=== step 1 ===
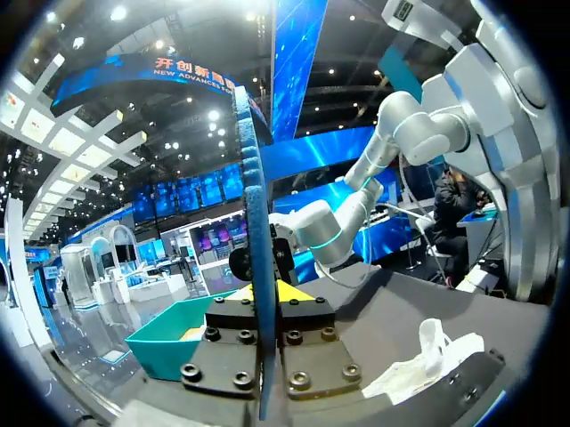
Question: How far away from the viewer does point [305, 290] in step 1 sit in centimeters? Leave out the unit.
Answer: 83.1

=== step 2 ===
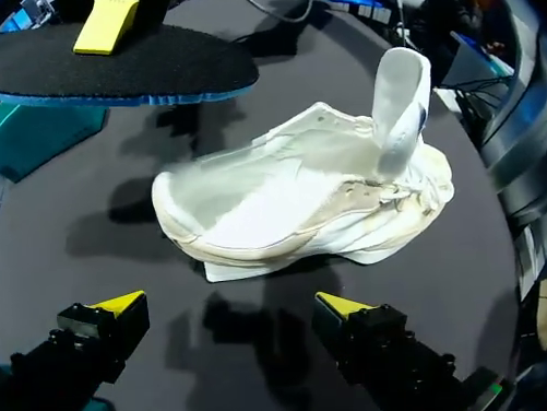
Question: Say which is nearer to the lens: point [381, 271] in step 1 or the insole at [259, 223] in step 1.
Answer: insole at [259, 223] in step 1

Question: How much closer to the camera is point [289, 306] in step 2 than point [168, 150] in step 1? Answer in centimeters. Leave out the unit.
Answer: 523.4

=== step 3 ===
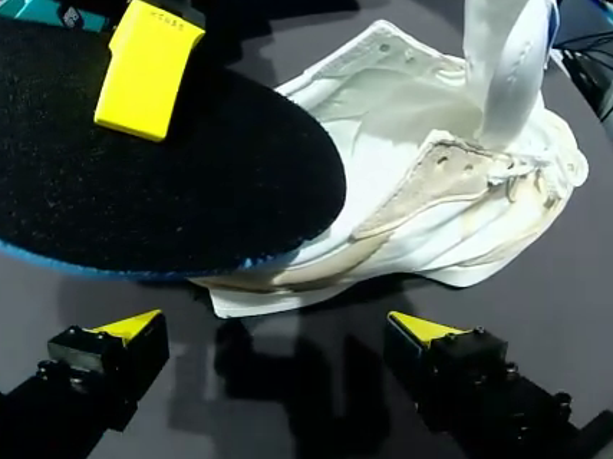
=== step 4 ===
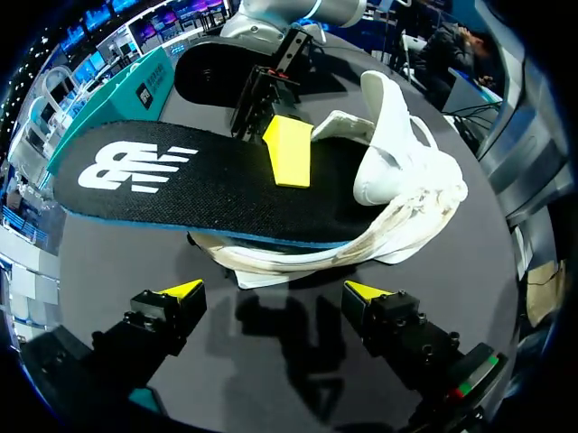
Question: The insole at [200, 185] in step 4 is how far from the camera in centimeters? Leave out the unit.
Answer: 7.9

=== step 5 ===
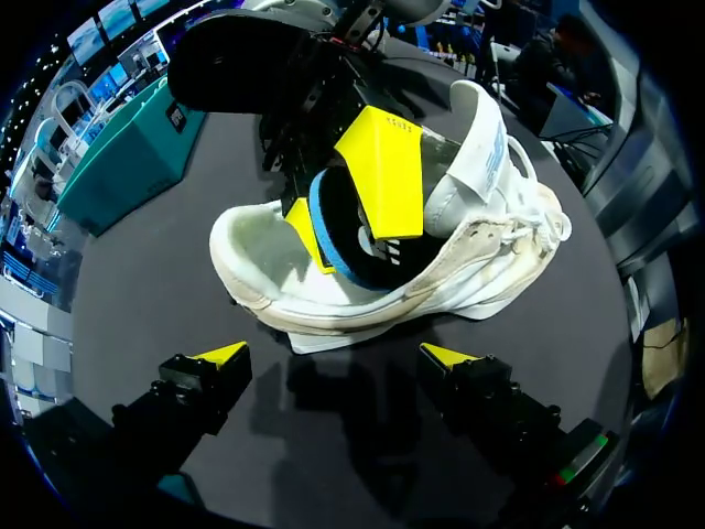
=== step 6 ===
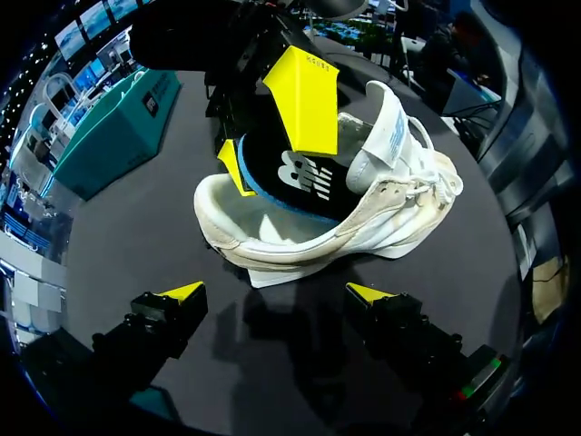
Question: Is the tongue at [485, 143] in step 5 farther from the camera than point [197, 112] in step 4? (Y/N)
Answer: N

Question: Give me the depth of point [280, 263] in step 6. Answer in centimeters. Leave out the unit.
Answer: 12.9

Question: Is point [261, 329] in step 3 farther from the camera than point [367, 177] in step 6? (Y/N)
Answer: Y

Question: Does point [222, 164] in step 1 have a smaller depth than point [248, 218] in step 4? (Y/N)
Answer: N

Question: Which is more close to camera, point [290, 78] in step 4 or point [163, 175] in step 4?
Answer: point [163, 175] in step 4

